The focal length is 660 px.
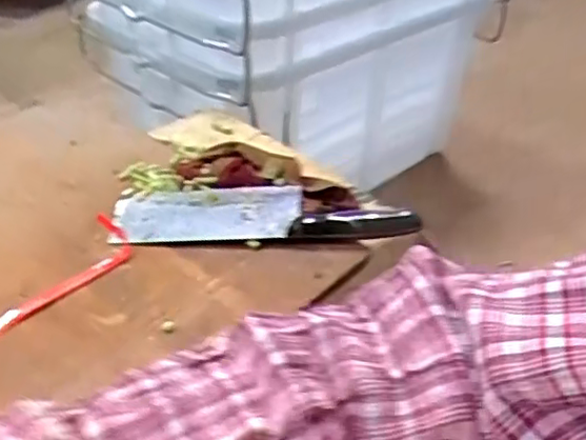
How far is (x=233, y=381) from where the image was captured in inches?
8.57

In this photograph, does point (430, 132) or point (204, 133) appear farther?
point (430, 132)

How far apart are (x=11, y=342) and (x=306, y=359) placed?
1.142 ft

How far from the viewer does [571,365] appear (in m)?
0.177

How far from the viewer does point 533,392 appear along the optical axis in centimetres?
18.3

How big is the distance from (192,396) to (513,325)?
0.101 metres

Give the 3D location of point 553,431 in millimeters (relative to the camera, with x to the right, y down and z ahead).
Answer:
(73, 59, 189)

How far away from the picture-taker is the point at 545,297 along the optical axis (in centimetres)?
20.6

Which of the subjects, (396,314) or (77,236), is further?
(77,236)

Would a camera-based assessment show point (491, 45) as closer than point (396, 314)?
No

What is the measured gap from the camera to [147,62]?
1.040 meters

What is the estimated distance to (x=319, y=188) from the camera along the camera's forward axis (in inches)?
26.67

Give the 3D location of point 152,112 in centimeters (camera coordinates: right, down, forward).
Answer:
(-23.7, -18.1, 109.9)

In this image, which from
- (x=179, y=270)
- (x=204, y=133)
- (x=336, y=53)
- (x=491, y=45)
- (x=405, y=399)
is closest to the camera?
(x=405, y=399)

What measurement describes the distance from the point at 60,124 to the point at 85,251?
0.230m

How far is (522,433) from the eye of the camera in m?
0.190

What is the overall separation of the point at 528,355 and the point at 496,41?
1.505 meters

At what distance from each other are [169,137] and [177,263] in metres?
0.255

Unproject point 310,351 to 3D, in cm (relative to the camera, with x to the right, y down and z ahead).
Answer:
(0.6, 4.4, 22.4)

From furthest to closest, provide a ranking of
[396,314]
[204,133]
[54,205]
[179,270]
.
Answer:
[204,133] → [54,205] → [179,270] → [396,314]

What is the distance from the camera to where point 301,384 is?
0.211m

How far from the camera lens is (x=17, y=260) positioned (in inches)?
23.17

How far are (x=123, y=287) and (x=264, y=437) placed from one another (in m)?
0.373
